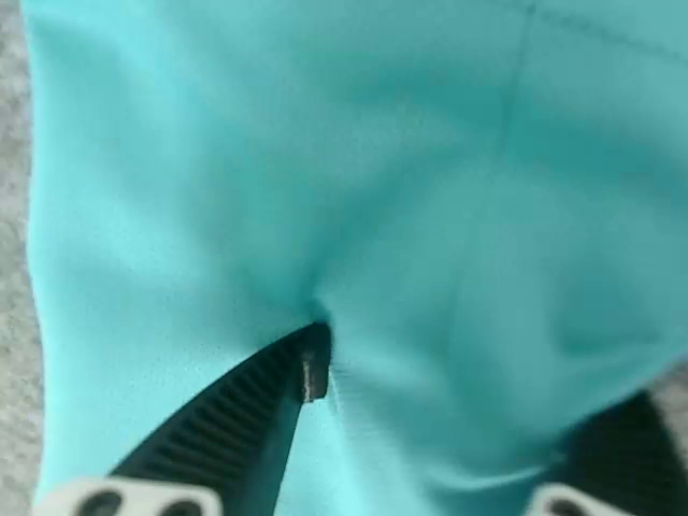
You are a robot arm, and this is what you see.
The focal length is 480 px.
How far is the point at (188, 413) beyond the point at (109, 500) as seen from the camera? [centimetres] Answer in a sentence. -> The point at (188, 413) is farther by 2.2 cm.
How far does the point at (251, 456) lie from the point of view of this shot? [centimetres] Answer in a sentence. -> Its depth is about 8.7 cm.
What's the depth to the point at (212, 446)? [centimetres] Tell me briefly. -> Approximately 8.8 cm.
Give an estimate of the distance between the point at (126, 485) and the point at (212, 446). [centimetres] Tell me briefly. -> Close to 1.7 cm.
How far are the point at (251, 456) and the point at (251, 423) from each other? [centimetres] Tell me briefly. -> Around 0.8 cm.
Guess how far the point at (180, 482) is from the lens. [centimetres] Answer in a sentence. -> That's 7.9 cm.
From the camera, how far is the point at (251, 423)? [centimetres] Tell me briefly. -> Around 9.4 cm.
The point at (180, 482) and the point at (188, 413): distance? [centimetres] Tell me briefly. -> About 1.6 cm.
